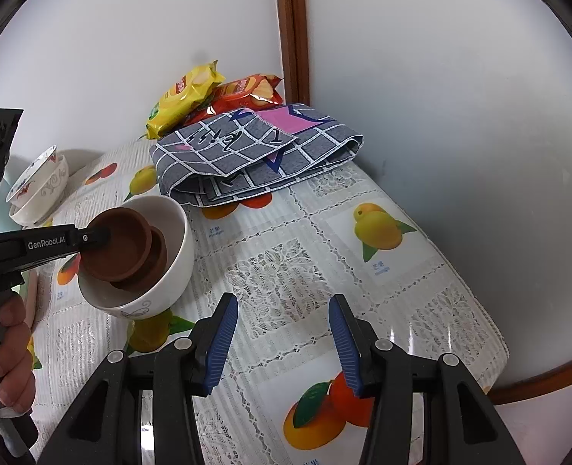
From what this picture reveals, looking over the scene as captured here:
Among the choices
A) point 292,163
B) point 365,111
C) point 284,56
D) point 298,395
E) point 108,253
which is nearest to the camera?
point 298,395

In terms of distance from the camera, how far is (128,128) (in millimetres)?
433

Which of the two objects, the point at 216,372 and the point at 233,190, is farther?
the point at 233,190

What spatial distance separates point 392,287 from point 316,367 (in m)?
0.093

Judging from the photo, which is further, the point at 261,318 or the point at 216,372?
the point at 261,318

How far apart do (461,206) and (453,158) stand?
0.239ft

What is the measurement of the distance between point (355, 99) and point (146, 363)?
0.500m

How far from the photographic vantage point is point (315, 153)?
0.275 meters

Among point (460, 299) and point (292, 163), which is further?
point (292, 163)

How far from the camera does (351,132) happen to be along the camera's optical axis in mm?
270

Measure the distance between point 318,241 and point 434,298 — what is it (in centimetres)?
12.5

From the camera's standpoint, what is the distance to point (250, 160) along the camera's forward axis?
0.871 ft

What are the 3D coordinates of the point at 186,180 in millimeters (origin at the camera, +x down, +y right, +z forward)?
(-61, -115, 250)

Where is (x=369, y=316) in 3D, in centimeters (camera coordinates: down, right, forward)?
(6.6, 6.7, 17.2)

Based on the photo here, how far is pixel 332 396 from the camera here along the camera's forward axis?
135mm

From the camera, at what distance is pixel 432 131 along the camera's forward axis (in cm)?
27.7

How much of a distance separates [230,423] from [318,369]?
0.080 meters

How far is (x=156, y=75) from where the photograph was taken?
38.8 centimetres

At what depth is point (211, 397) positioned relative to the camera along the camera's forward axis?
141mm

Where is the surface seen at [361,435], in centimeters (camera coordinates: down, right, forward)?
(14.2, 5.4, 11.3)

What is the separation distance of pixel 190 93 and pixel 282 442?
19.00 inches

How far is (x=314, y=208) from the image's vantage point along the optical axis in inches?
10.03

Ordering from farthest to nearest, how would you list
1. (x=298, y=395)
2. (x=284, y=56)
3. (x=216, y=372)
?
1. (x=284, y=56)
2. (x=298, y=395)
3. (x=216, y=372)
